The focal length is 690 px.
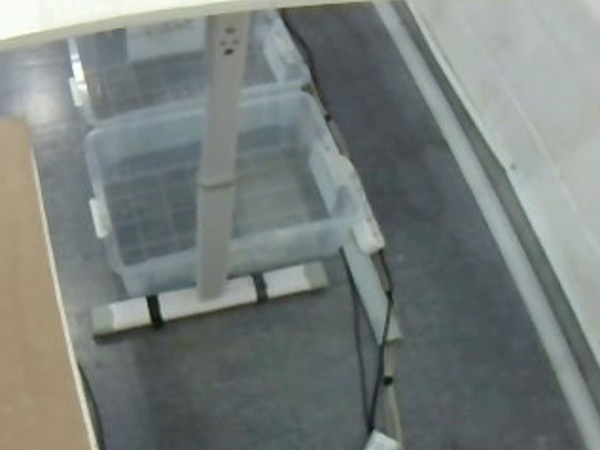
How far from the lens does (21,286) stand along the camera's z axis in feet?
1.453

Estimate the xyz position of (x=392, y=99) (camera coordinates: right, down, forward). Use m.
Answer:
(0.243, -0.338, 1.804)

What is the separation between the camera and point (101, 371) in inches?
52.06

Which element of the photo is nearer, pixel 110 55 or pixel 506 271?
pixel 506 271

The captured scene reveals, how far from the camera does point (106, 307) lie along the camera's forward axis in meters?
1.370

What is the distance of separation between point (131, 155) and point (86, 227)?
0.627ft

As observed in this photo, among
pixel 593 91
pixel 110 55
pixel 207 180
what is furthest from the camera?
pixel 110 55

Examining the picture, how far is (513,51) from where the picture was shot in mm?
1491

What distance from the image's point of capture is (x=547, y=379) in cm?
142.6

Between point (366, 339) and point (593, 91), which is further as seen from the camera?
point (366, 339)

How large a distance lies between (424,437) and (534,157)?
67.2 cm

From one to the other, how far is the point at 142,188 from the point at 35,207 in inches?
42.82

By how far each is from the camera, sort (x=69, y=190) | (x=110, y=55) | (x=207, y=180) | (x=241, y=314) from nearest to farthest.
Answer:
(x=207, y=180), (x=241, y=314), (x=69, y=190), (x=110, y=55)

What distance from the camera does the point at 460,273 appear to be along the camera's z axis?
5.050 ft

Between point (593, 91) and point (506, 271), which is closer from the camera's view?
point (593, 91)

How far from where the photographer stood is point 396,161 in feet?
5.546

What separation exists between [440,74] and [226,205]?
92.7 centimetres

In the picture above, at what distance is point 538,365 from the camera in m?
1.441

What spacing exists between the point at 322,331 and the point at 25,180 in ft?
3.301

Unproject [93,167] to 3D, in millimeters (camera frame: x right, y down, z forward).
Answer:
(-435, -130, 1418)

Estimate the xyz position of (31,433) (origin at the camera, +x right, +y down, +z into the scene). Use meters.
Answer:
(-0.168, 0.126, 0.392)

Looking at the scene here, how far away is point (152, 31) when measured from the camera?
1.709m

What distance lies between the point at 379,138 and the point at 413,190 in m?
0.168
